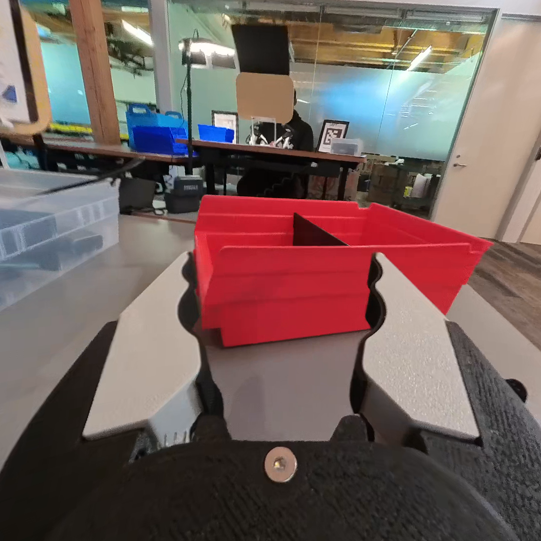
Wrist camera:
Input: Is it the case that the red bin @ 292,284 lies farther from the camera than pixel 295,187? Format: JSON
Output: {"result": false}
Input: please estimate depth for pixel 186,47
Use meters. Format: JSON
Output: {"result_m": 1.54}
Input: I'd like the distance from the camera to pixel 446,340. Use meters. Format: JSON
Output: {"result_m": 0.08}
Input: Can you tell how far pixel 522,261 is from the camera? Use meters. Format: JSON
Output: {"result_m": 2.95}
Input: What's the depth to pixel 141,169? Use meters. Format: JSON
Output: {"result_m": 1.95}
